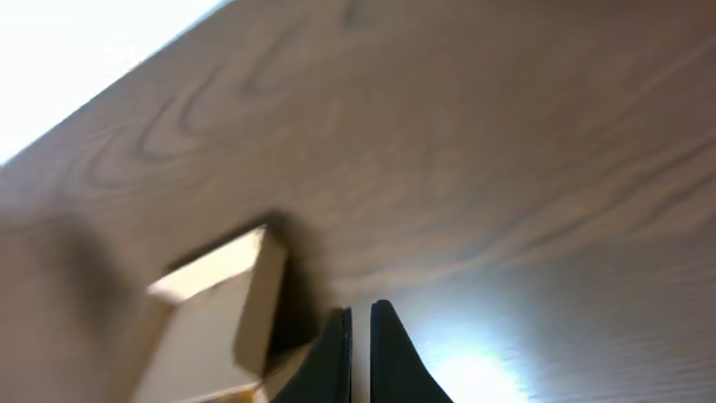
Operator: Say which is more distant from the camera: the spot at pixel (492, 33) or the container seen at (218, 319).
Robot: The farther one is the container seen at (218, 319).
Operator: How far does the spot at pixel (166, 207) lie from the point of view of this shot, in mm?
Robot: The spot at pixel (166, 207) sits about 463 mm away.
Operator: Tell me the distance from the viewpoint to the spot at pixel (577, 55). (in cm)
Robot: About 26.6 cm.
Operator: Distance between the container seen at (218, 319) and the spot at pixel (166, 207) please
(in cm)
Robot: Estimated: 17.5 cm.
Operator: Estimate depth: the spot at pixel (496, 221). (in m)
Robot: Somewhere near 0.297 m.
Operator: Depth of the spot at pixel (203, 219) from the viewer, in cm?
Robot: Somewhere near 43.8 cm.
